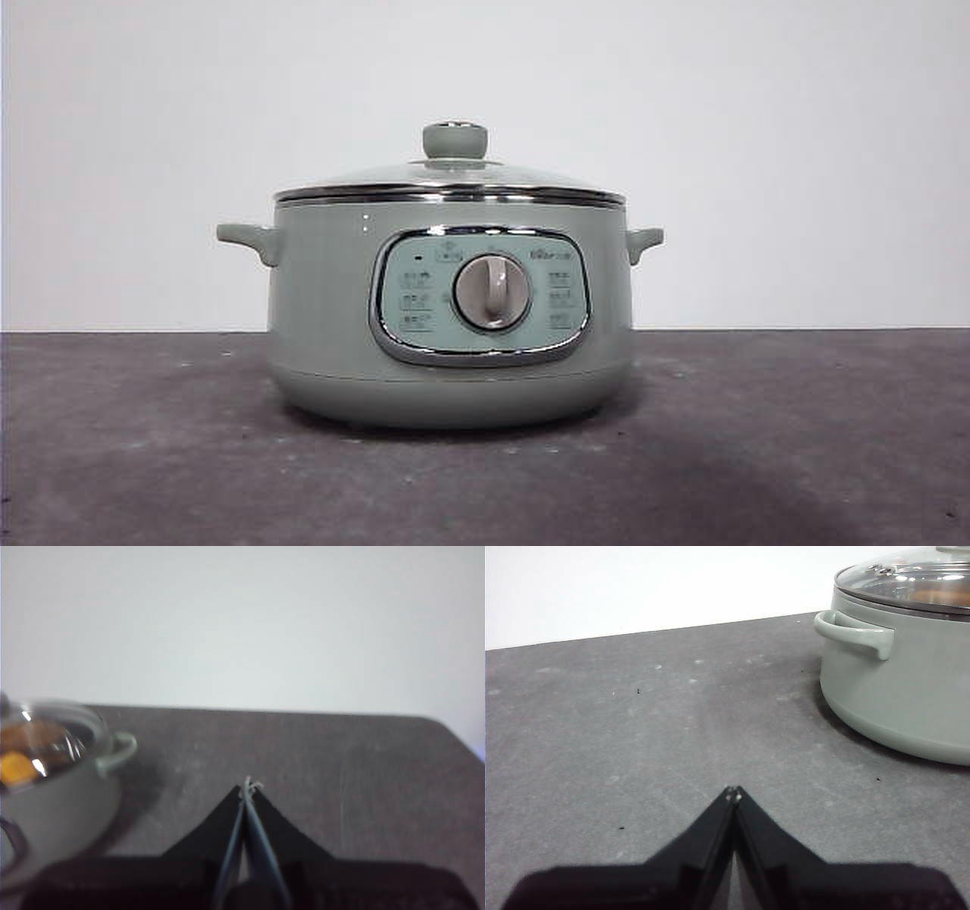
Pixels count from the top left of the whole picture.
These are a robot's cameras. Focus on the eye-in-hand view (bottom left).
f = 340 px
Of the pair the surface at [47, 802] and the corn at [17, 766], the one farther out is the corn at [17, 766].
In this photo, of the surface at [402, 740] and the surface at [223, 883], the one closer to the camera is the surface at [223, 883].
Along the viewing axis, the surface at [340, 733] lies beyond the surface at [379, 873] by 0.668m.
